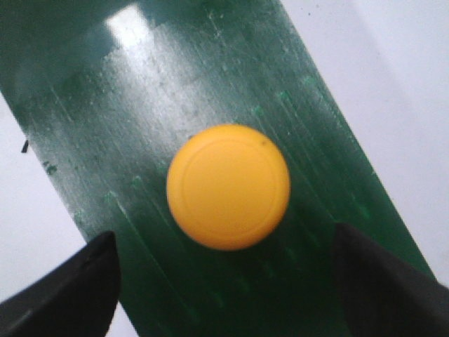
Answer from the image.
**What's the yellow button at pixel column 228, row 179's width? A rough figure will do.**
I'd say 0.04 m.

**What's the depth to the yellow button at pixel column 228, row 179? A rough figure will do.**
That's 0.11 m.

